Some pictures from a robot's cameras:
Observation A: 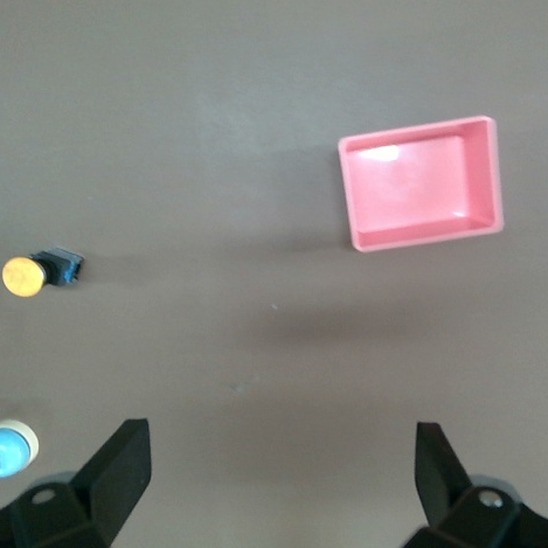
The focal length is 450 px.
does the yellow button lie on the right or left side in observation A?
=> left
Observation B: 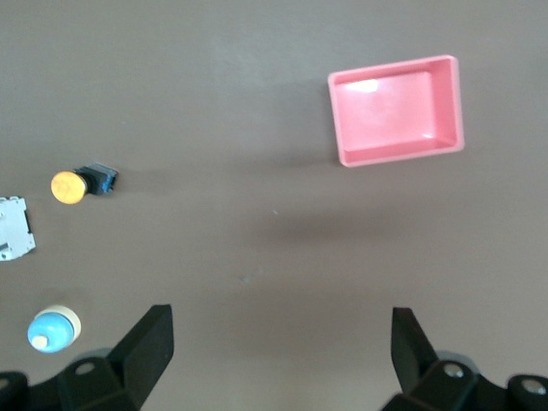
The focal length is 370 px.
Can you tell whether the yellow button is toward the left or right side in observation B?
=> left
